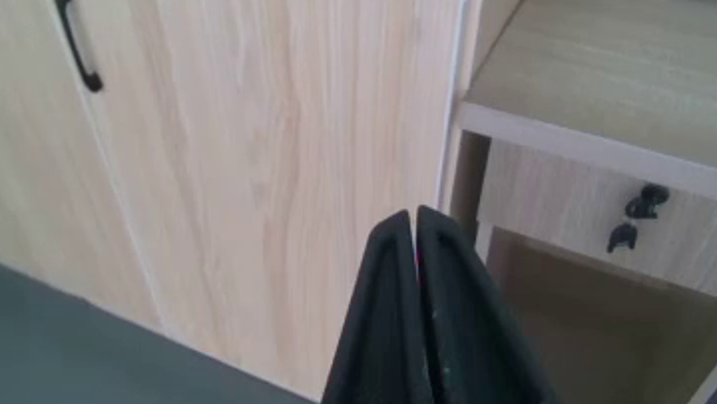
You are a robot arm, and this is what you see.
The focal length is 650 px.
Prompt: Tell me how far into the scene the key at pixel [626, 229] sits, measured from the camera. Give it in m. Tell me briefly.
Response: 0.572 metres.

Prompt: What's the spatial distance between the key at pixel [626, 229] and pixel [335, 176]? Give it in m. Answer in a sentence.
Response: I'd say 0.280 metres.

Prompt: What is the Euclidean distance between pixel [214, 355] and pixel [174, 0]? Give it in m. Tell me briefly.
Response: Best guess: 0.597 metres.

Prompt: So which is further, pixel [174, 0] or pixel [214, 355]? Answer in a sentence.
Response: Pixel [214, 355] lies farther out.

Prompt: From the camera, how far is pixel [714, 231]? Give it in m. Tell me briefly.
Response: Around 0.557 metres.

